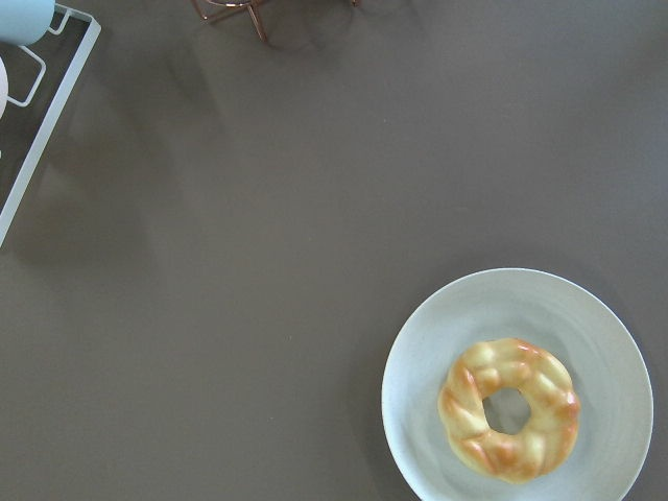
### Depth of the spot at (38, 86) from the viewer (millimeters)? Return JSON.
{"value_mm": 448}

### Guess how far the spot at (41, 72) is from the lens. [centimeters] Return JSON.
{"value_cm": 44.6}

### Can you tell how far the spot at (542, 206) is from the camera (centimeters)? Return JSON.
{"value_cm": 40.6}

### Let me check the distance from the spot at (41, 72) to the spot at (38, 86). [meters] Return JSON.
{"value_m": 0.013}

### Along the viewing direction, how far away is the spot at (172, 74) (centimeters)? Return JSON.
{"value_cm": 44.1}

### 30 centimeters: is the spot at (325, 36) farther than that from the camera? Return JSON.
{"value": true}

